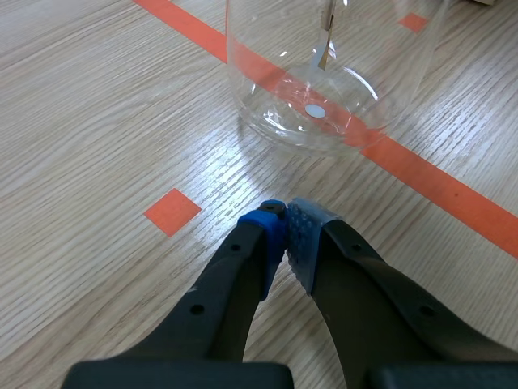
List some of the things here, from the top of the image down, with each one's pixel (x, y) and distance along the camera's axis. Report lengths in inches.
orange tape: [414, 22], 8.7 in
clear plastic cup: [328, 77], 7.6 in
orange tape: [172, 211], 5.9 in
orange tape: [495, 224], 5.6 in

